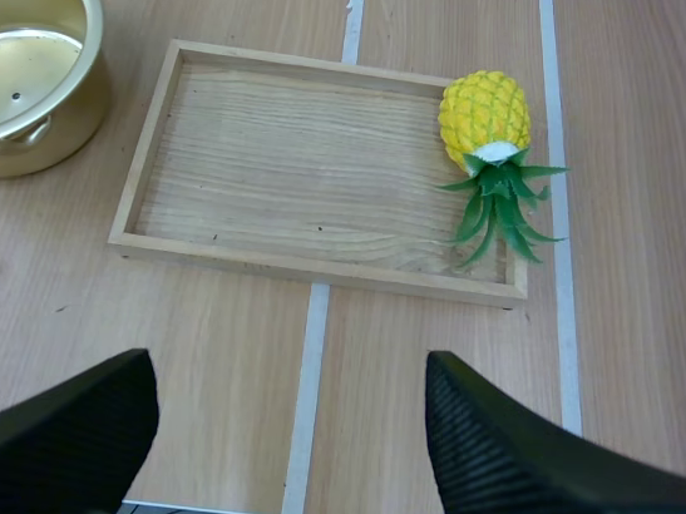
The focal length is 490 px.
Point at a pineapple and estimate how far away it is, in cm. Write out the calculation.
Pixel: (483, 117)
Edges: (498, 72), (508, 243)
Apparent span = √((508 - 498)² + (243 - 72)²) = 171 px
Physical span ≈ 11.0 cm
Distance from the camera = focal length × physical span / apparent span = 490 × 11.0 / 171 = 31.5 cm
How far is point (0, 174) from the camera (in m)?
0.317
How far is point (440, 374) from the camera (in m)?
0.105
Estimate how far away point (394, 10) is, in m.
0.404
